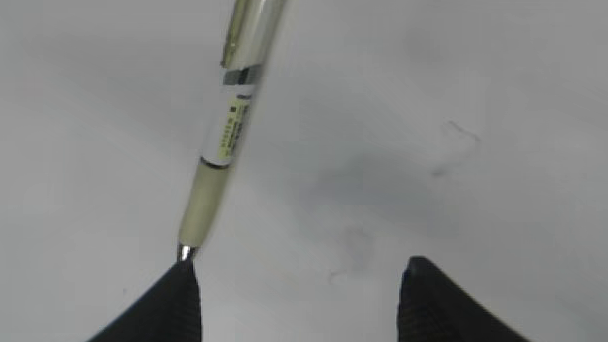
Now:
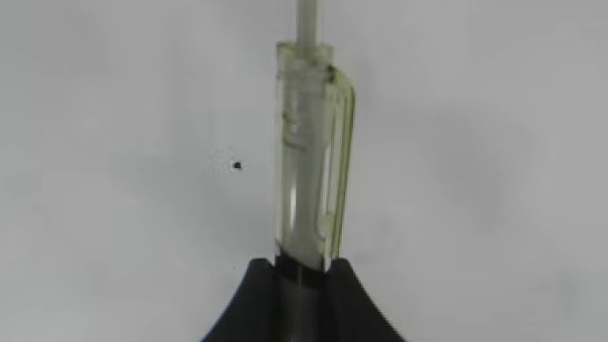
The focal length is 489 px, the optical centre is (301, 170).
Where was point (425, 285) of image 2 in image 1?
[507, 181]
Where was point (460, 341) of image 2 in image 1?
[568, 229]
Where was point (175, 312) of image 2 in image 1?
[270, 272]
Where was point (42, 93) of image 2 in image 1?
[87, 111]
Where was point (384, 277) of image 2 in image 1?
[458, 185]
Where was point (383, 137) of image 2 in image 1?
[404, 41]
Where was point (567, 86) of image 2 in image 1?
out of view
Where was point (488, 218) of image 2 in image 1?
[554, 88]
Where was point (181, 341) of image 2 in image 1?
[285, 297]
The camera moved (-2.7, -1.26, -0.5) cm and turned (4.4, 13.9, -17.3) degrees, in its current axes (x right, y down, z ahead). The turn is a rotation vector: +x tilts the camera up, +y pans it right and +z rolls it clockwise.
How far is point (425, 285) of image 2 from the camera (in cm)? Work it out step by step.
Same point in image 1: (507, 181)
Lens distortion: small
Without the rotation = (507, 181) rotated by (-4.4, -13.9, 17.3) degrees = (364, 257)
Parallax in x = 364 − 425 = -61 px
Pixels from centre = 364 − 301 = 63 px
Depth = (focal length × move right − pixels from centre × move ahead) / parallax = (489 × (-2.7) − 63 × (-0.5)) / (-61) = (-1320.3 − (-31.5)) / (-61) = -1288.8 / (-61) = 21.1 cm
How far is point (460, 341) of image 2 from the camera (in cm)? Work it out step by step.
Same point in image 1: (568, 229)
Lens distortion: small
Without the rotation = (568, 229) rotated by (-4.4, -13.9, 17.3) degrees = (402, 315)
Parallax in x = 402 − 460 = -58 px
Pixels from centre = 402 − 301 = 101 px
Depth = (focal length × move right − pixels from centre × move ahead) / parallax = (489 × (-2.7) − 101 × (-0.5)) / (-58) = (-1320.3 − (-50.5)) / (-58) = -1269.8 / (-58) = 21.9 cm
